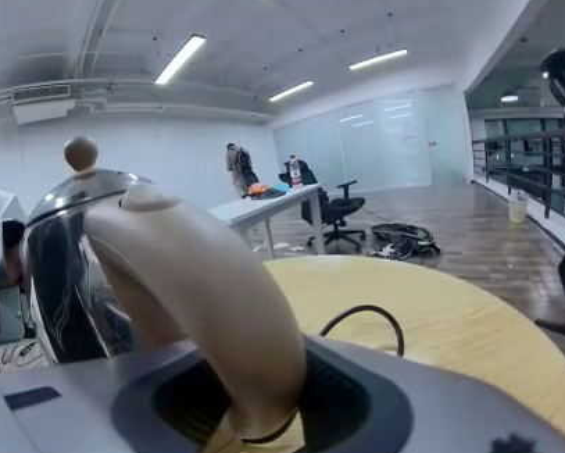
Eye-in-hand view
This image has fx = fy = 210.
1. More than 0.1 meters between the camera and the curved beige handle @ column 207, row 289?
Nope.
2. The spot at column 436, row 147 — depth?
Roughly 4.36 meters.
3. I'd like the distance from the camera to the spot at column 117, row 138.
Roughly 3.20 meters.
4. Is it the case that the spot at column 336, row 238 lies farther from the camera than the spot at column 403, row 152?
Nope.
5. What's the camera's distance to the spot at column 456, row 167?
Roughly 4.21 meters.
6. i need the depth for the spot at column 157, row 113
Roughly 3.76 meters.
